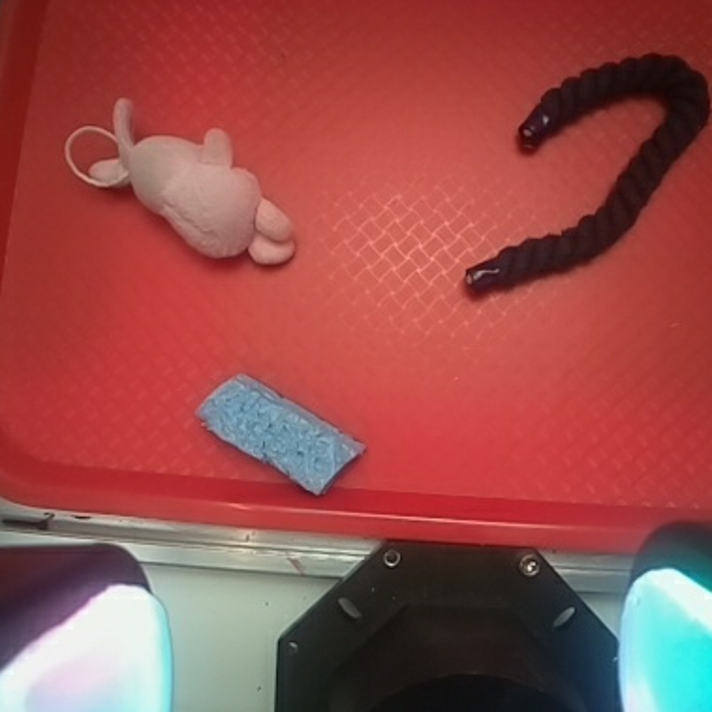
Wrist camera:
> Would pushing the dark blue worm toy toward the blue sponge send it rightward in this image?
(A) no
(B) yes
(A)
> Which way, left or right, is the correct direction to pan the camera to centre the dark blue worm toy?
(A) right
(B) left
(A)
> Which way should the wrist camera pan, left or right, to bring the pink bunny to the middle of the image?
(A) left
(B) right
(A)
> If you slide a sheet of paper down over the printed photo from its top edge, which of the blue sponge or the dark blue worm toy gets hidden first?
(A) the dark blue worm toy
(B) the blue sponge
(A)
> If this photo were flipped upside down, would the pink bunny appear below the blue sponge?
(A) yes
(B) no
(A)
